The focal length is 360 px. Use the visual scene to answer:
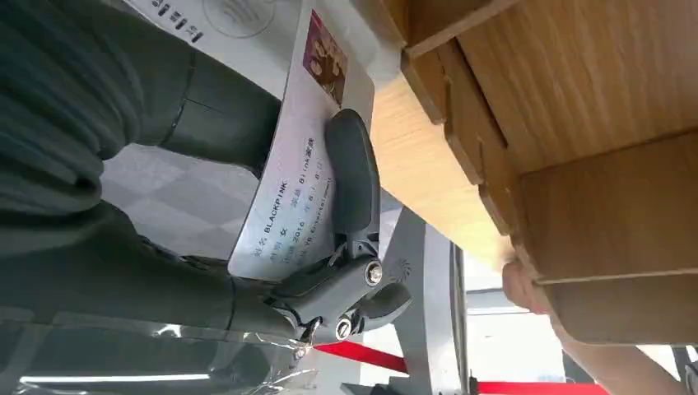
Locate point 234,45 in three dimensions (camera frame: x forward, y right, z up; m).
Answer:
(0.165, -0.053, 0.072)

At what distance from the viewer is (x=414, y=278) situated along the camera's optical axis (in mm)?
1285

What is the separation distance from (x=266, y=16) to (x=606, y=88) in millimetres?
136

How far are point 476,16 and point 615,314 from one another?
12.9 centimetres

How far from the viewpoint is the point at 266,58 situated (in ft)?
0.558

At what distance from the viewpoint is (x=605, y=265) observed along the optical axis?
0.417ft

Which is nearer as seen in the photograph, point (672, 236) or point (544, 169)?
point (672, 236)

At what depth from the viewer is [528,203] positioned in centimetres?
15.6

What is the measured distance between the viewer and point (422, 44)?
9.4 cm

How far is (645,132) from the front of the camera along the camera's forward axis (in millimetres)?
135

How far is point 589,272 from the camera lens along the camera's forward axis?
0.424 ft

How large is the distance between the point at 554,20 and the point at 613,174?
0.210 feet

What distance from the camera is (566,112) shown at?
139 millimetres

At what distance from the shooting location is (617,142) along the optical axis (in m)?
0.141

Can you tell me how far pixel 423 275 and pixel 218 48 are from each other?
1193mm

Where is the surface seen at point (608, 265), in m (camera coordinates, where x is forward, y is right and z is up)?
(0.126, 0.093, -0.023)

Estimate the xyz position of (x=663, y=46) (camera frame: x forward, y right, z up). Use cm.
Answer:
(11.6, 10.3, 5.1)

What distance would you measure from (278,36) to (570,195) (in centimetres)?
14.3

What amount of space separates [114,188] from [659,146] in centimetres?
257.7
